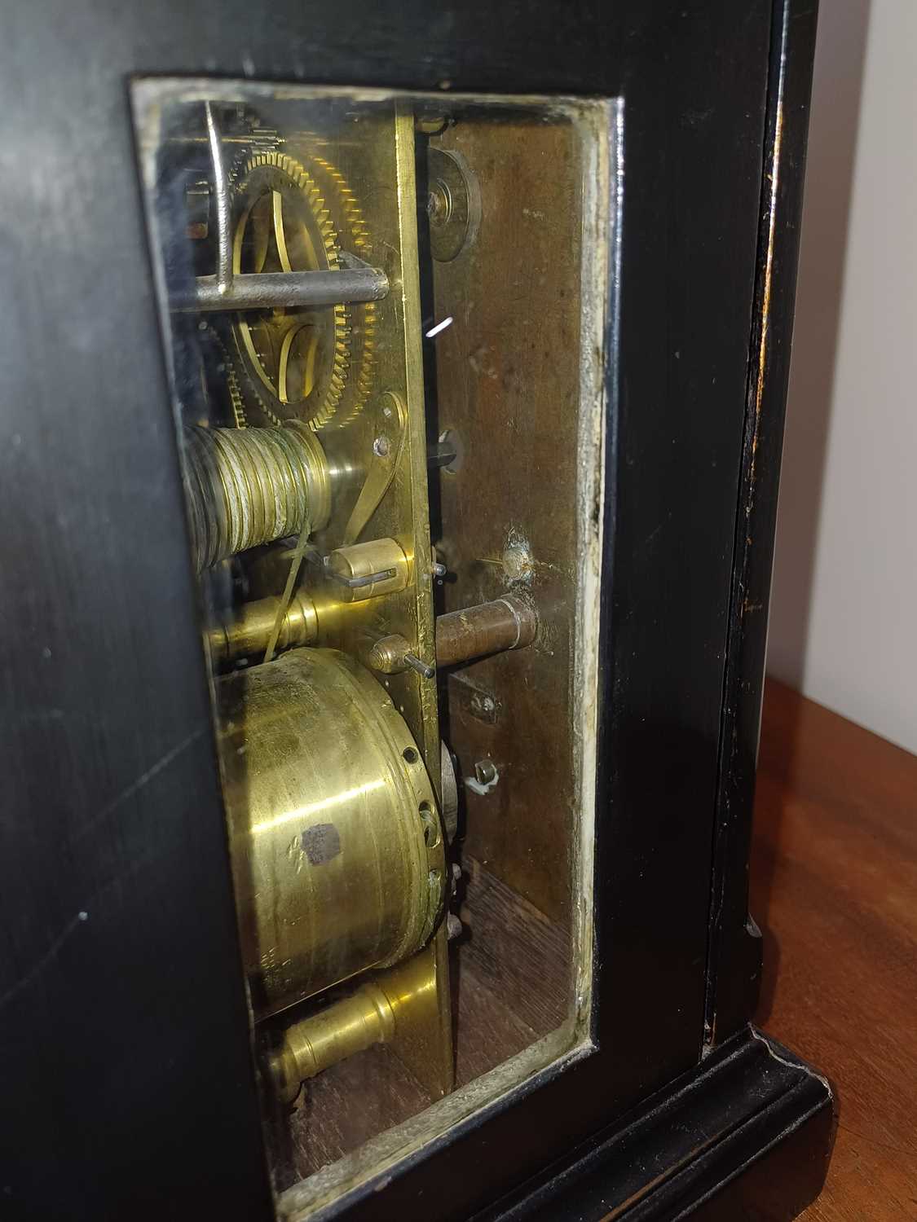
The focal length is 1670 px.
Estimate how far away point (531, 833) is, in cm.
31.5
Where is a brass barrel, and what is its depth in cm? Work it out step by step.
Pixel: (325, 825)
Edge pixels: (310, 649), (337, 982)
Size in the image = √((337 - 310)² + (982 - 649)²) = 334 px
True size ≈ 5.6 cm
Distance from the camera = focal length · true size / size in the image = 1670 · 5.6 / 334 = 28.0 cm
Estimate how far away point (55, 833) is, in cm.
21.5
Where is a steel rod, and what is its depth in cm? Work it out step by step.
Pixel: (284, 290)
Edge pixels: (174, 297), (386, 283)
Size in the image = √((386 - 174)² + (297 - 283)²) = 212 px
True size ≈ 3.2 cm
Distance from the camera = focal length · true size / size in the image = 1670 · 3.2 / 212 = 25.2 cm
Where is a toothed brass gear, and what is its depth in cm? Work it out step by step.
Pixel: (297, 340)
Edge pixels: (285, 154), (315, 428)
Size in the image = √((315 - 285)² + (428 - 154)²) = 276 px
True size ≈ 4.6 cm
Distance from the camera = focal length · true size / size in the image = 1670 · 4.6 / 276 = 27.8 cm
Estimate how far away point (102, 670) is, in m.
0.213
